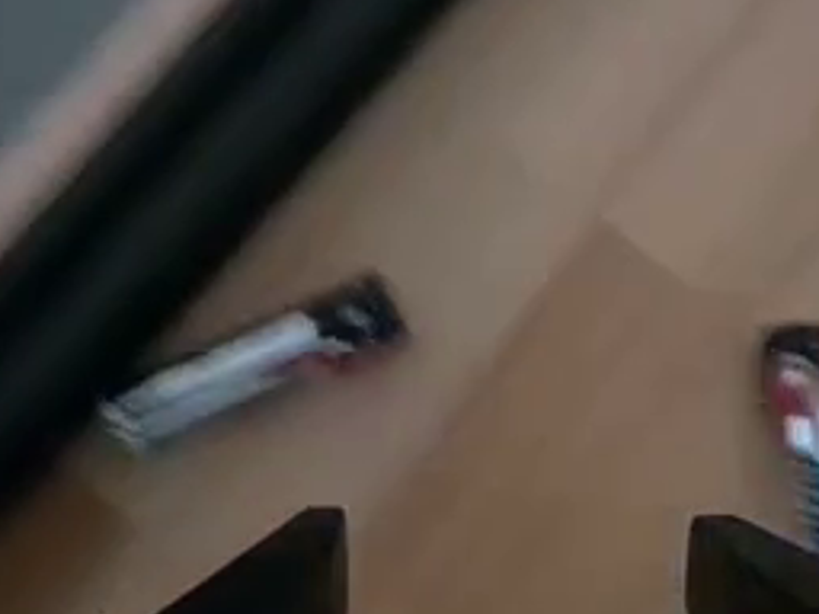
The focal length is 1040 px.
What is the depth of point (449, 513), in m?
0.14
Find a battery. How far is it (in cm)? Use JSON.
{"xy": [308, 343], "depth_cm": 14.6}
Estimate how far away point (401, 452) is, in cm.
14.7
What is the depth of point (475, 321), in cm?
14.9
